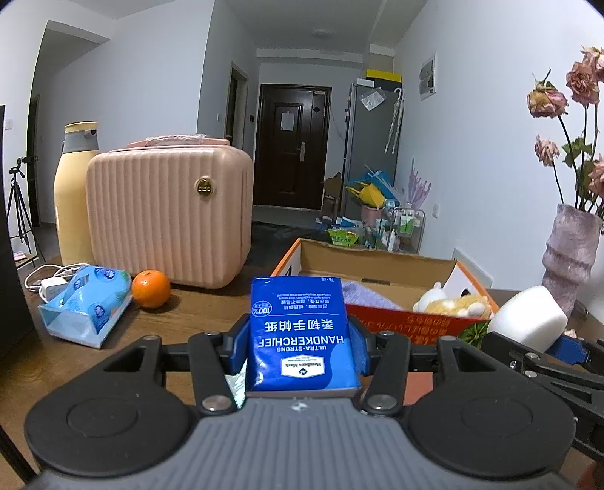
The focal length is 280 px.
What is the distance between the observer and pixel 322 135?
4.41 meters

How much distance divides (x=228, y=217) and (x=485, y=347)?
0.37 m

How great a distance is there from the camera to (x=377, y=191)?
2522mm

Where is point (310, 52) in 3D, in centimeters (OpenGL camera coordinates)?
(16.7, 317.1, -369.2)

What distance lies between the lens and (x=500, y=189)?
99.1 cm

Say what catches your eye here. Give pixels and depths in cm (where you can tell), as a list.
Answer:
- pale blue tissue pack (87, 305): 28.0 cm
- blue handkerchief pack (300, 336): 13.2 cm
- tall cream bottle (74, 192): 42.3 cm
- orange (151, 288): 37.9 cm
- pale purple cloth (362, 298)
- wooden table (211, 302): 43.9 cm

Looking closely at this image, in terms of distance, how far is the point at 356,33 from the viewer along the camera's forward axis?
2855 millimetres

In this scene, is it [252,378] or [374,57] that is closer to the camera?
[252,378]

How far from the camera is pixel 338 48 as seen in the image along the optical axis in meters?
3.52

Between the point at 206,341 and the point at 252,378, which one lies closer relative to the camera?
the point at 206,341

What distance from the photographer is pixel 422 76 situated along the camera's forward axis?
187.1 cm

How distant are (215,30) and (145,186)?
2.88 m

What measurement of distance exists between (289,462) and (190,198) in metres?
0.41

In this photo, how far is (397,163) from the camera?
276.3 cm

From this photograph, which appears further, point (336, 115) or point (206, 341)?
point (336, 115)

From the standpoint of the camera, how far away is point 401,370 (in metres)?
0.08

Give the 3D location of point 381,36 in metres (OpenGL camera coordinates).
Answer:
(0.993, 2.631, -2.597)

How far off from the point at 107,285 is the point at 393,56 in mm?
3892
